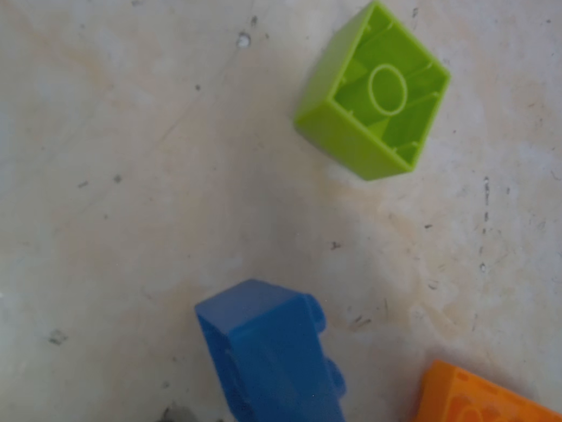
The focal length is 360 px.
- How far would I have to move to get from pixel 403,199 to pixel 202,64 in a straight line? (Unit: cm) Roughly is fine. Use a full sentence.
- distance from pixel 403,199 to pixel 202,64 is roughly 8 cm
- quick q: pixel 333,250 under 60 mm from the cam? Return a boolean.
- false
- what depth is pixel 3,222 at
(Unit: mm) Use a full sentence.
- Relative to the camera, pixel 3,222 sits at a depth of 77 mm.
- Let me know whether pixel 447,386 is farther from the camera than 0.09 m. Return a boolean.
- true
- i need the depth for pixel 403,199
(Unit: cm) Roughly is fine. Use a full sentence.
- The estimated depth of pixel 403,199 from the camera is 13 cm.
